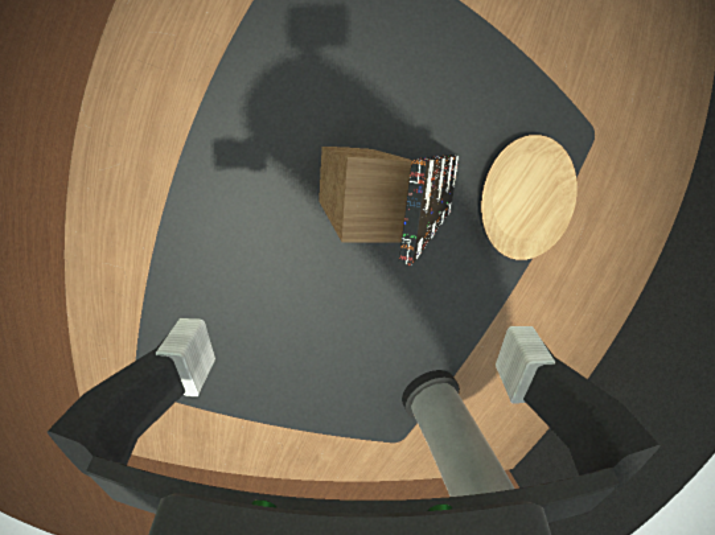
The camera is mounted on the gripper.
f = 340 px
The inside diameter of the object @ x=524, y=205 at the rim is 15.8 cm.
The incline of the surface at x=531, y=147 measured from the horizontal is 28°.
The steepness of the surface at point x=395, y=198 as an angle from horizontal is 0°.
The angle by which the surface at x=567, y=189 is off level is 29°.
